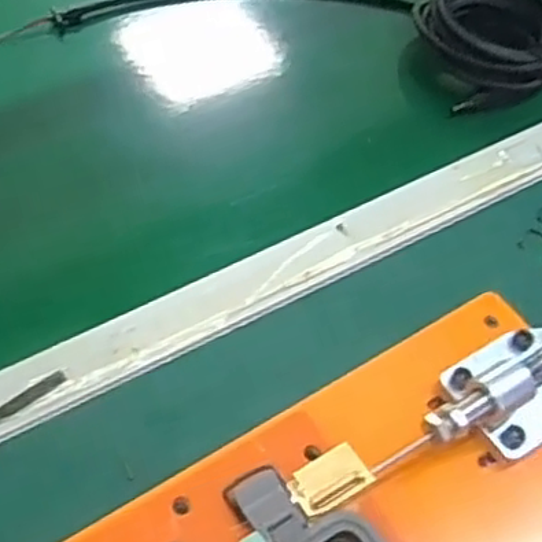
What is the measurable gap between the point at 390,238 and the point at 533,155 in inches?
5.46

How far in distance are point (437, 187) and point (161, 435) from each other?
0.857ft

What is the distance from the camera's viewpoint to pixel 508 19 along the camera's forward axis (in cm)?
68.8

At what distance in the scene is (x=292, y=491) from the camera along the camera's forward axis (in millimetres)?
348

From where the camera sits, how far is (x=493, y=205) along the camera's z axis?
1.932ft

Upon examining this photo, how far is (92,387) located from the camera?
47.9 cm

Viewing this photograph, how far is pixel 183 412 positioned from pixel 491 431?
0.172 meters

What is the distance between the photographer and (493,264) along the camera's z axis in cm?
56.6

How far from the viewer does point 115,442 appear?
0.457 m

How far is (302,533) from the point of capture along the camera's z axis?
0.336 metres

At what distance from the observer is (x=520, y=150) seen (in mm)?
627

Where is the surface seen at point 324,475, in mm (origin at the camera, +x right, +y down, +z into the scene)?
(21, 84, 351)

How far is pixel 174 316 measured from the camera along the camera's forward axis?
0.511 metres

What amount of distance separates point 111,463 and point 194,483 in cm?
11.5

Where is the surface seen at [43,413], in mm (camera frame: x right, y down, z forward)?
(-130, 81, 465)

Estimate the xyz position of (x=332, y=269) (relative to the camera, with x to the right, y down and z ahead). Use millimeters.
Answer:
(39, -1, 549)
